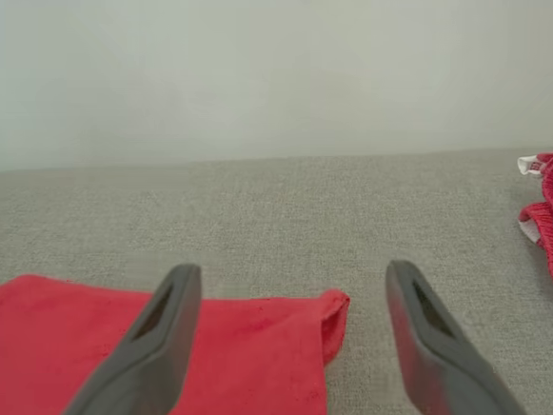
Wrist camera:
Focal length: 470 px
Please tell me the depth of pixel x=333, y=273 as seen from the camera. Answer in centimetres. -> 26.7 centimetres
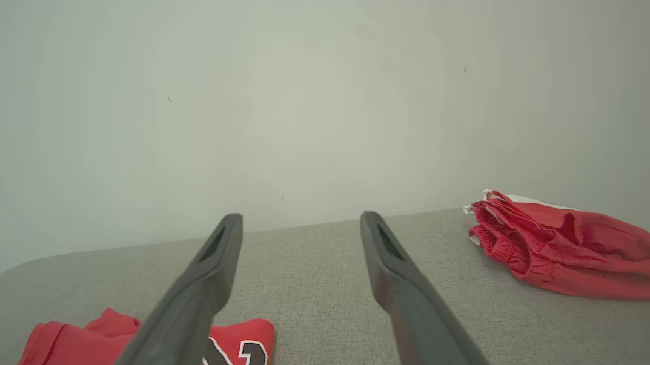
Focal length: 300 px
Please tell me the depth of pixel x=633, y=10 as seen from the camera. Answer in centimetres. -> 51.1 centimetres
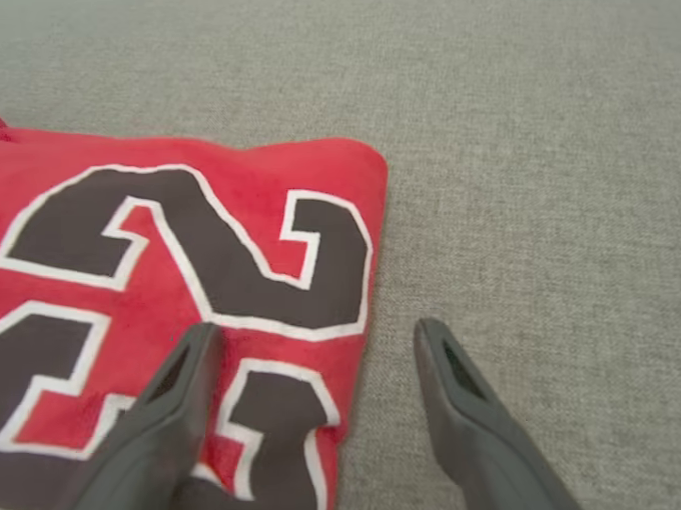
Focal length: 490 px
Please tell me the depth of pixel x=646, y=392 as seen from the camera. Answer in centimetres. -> 11.1 centimetres
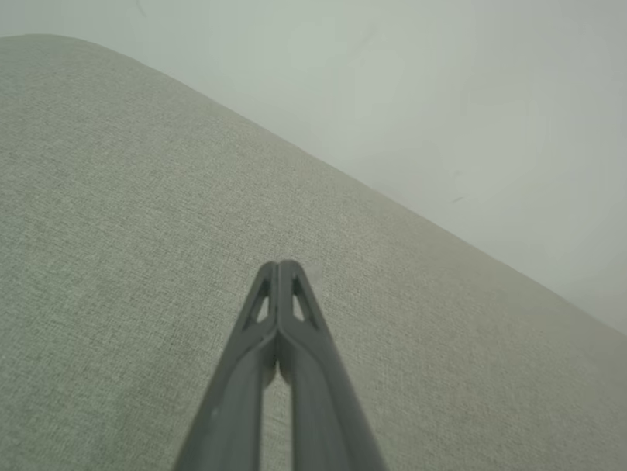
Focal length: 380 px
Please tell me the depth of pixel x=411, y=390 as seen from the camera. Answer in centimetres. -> 23.5 centimetres
